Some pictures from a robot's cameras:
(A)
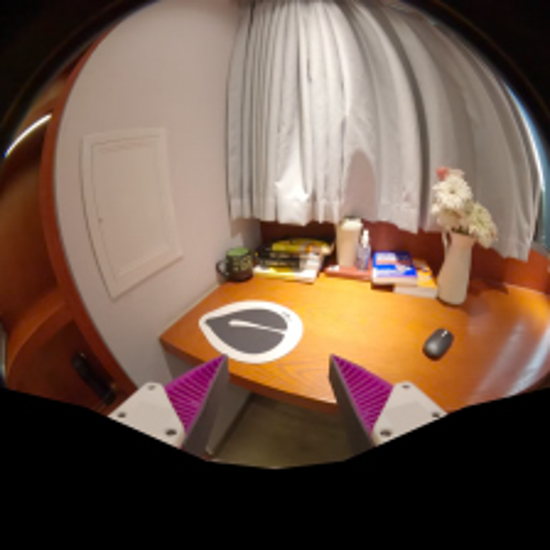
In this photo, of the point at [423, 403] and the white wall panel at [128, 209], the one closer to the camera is the point at [423, 403].
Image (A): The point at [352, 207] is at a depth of sixty-three centimetres.
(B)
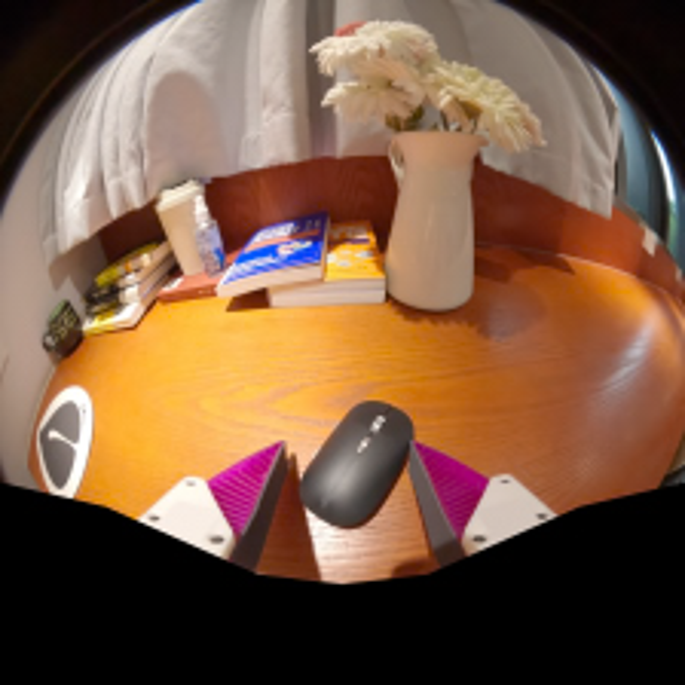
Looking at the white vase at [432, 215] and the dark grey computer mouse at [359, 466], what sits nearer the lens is the dark grey computer mouse.
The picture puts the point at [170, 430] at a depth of twenty-two centimetres.
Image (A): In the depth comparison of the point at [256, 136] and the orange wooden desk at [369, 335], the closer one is the orange wooden desk at [369, 335].
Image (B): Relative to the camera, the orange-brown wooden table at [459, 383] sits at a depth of twenty-four centimetres.
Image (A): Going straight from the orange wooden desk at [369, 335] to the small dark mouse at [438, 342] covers seventeen centimetres.
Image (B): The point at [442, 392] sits twenty-four centimetres from the camera.
